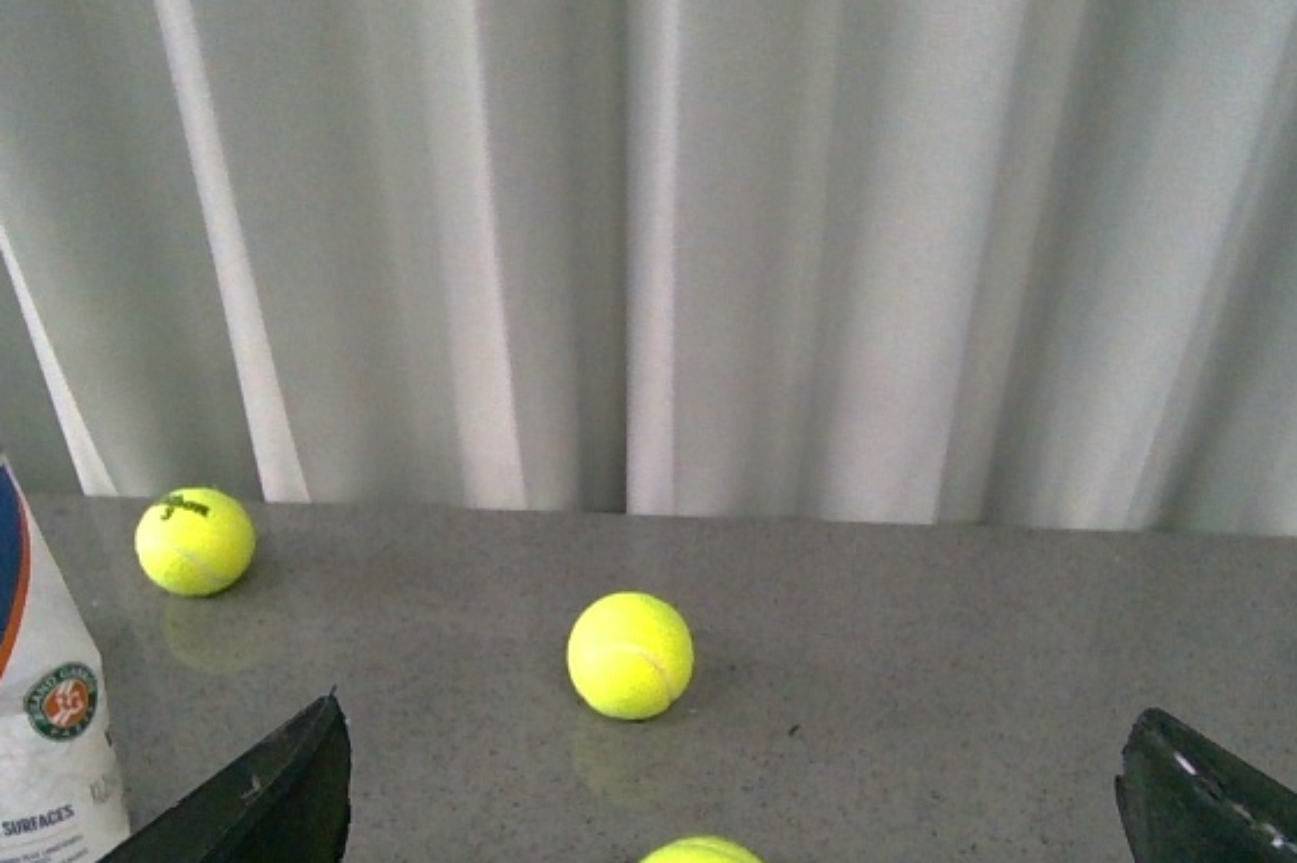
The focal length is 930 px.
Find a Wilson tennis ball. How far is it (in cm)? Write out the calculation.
Position in the image: (196, 534)
Endpoints: (194, 488), (194, 595)
Size in pixels = 595 - 488 = 107 px
True size ≈ 6.9 cm
Depth = focal length * true size / size in pixels = 930 * 6.9 / 107 = 60.0 cm
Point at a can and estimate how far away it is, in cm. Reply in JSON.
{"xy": [10, 782], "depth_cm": 32.1}
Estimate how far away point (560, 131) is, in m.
0.582
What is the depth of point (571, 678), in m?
0.504
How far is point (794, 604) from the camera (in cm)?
61.4
